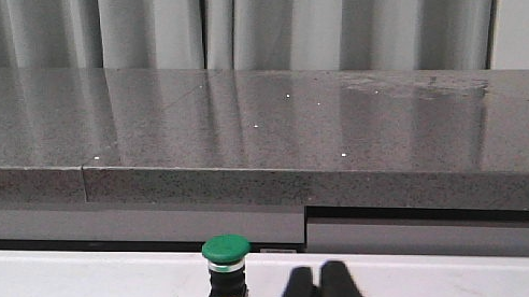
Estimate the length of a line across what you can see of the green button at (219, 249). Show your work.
True size ≈ 3.8 cm
Endpoints: (202, 249), (249, 249)
Size in the image = 249 − 202 = 47 px
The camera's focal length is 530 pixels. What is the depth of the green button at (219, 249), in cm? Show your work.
Distance from the camera = focal length × true size / size in the image = 530 × 3.8 / 47 = 42.9 cm
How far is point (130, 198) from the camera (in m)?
0.553
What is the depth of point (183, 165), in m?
0.552
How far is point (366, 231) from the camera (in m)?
0.570
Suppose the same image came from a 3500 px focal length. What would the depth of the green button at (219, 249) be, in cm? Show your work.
Distance from the camera = focal length × true size / size in the image = 3500 × 3.8 / 47 = 283.0 cm
